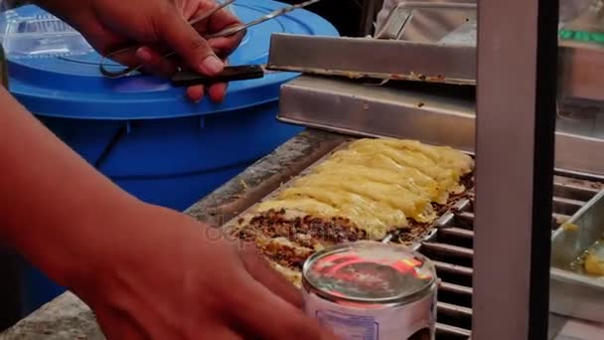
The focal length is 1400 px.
Looking through the camera, the grilled food on grill at (356, 199) is about 43 inches away.
Seen from the camera, the spot at pixel (354, 57) lies at a depth of 47 inches.
In terms of distance to the camera, between the spot at pixel (374, 195) and the metal can rim the larger belongs to the spot at pixel (374, 195).
Between the spot at pixel (439, 135) and the spot at pixel (498, 222), the one that comes first in depth is the spot at pixel (498, 222).
The actual distance between the metal can rim at (368, 300) and the grilled food on grill at (356, 199) is close to 12 inches.
